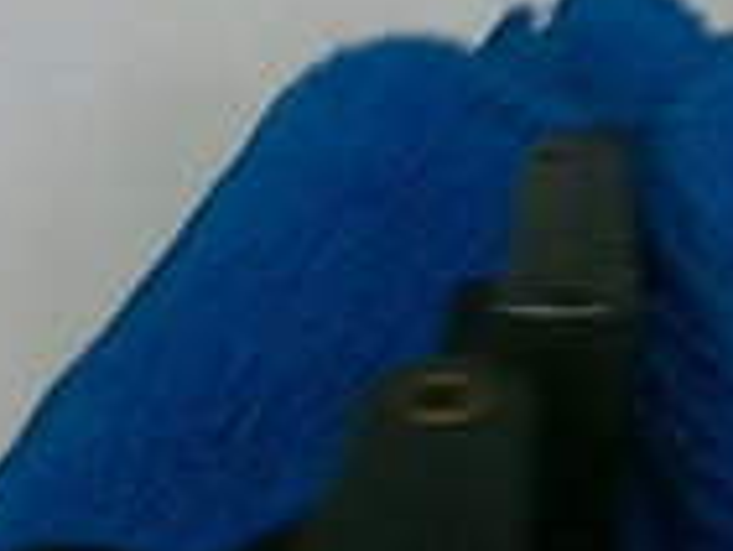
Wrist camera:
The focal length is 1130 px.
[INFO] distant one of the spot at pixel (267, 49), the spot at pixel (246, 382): the spot at pixel (267, 49)
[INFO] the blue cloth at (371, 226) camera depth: 10 centimeters
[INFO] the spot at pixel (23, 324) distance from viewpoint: 15 centimeters
